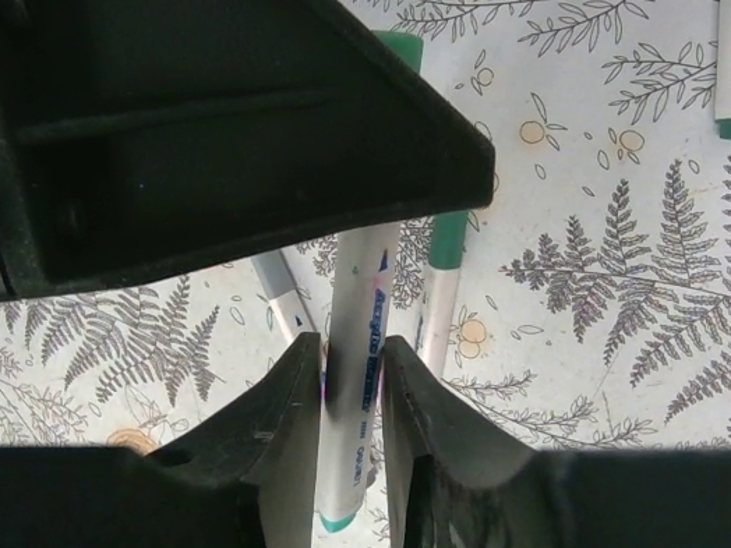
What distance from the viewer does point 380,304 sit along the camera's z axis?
0.459ft

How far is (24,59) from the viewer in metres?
0.08

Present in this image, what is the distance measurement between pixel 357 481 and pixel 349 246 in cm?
6.5

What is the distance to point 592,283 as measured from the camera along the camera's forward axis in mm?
226

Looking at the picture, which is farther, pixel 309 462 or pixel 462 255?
pixel 462 255

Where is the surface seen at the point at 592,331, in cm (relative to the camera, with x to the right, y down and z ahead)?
(8.6, 2.2, 22.9)

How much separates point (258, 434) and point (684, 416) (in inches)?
7.75

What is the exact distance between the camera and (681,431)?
0.23m

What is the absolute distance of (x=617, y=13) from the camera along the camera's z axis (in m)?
0.20

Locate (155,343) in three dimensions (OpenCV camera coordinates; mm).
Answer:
(-103, 34, 293)

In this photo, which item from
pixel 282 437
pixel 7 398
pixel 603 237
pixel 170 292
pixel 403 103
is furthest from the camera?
pixel 7 398

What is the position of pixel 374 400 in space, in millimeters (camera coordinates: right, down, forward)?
(2, 31, 150)

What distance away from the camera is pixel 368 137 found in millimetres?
105

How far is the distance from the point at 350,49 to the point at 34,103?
0.05m

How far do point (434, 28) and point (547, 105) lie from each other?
5.0 centimetres

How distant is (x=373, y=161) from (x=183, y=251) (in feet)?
0.12

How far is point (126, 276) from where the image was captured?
0.09 m

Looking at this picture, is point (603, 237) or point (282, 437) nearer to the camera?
point (282, 437)

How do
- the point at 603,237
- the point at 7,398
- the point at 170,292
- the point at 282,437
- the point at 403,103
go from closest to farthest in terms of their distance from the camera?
the point at 282,437 → the point at 403,103 → the point at 603,237 → the point at 170,292 → the point at 7,398

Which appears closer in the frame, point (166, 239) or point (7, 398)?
point (166, 239)

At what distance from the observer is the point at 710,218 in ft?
0.69

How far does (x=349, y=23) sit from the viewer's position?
0.315 ft

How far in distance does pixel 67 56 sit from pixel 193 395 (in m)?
0.23
